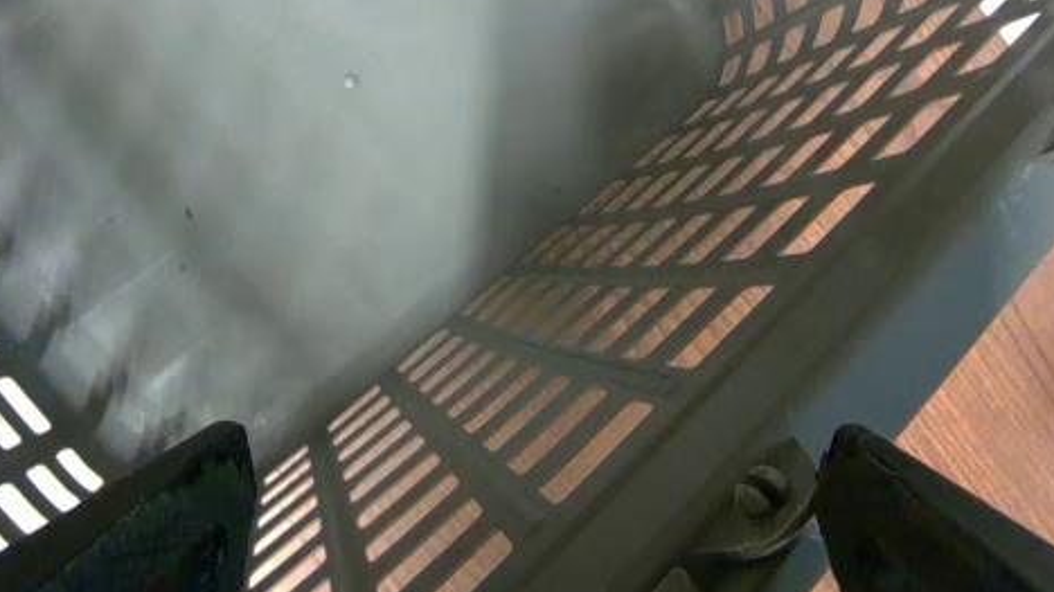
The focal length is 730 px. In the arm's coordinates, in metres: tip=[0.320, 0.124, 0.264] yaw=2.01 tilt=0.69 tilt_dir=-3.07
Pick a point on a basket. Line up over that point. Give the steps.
Basket: pixel (451, 136)
Spot straight below the gripper: (365, 374)
Gap right in the picture ≈ 0.035 m
Gap up in the picture ≈ 0.115 m
Picture right, in the arm's axes = (cos(yaw), sin(yaw)) = (cos(2.01), sin(2.01)) = (-0.425, 0.905)
Picture up, in the arm's axes = (-sin(yaw), cos(yaw)) = (-0.905, -0.425)
Move = gap right × picture right + gap up × picture up = 0.035 × (-0.425, 0.905) + 0.115 × (-0.905, -0.425) = (-0.119, -0.017) m
Target = tip + move = (0.320, 0.124) + (-0.119, -0.017) = (0.201, 0.107) m
Length of the move = √((-0.119)² + (-0.017)²) = 0.120 m
Lined up to begin with (within 0.02 m)? 0.120 ≥ 0.02, so no
